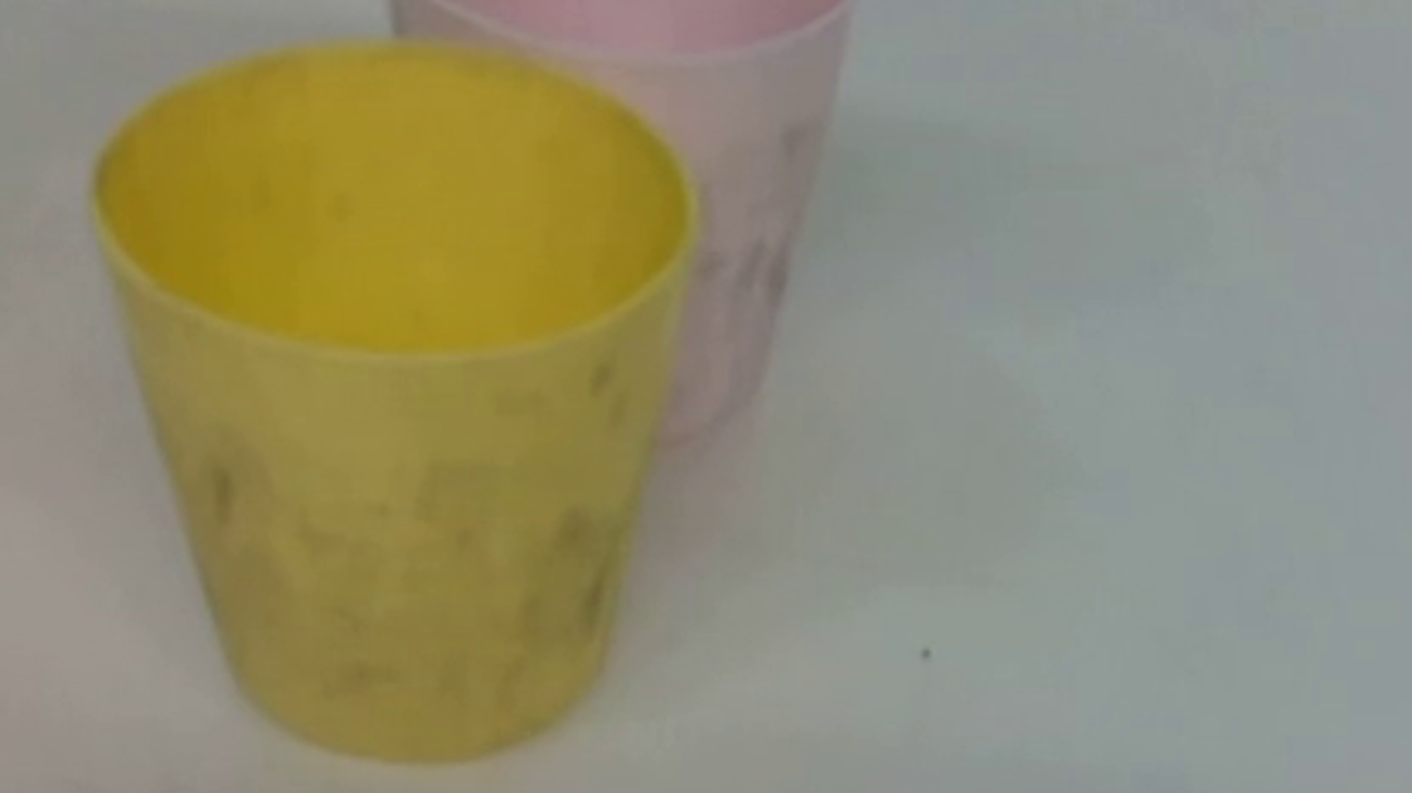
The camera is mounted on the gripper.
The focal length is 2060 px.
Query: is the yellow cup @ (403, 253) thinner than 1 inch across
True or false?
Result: False.
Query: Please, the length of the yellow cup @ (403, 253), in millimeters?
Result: Probably 103 millimeters.
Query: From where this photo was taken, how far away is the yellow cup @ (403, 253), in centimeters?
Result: Looks like 31.4 centimeters.
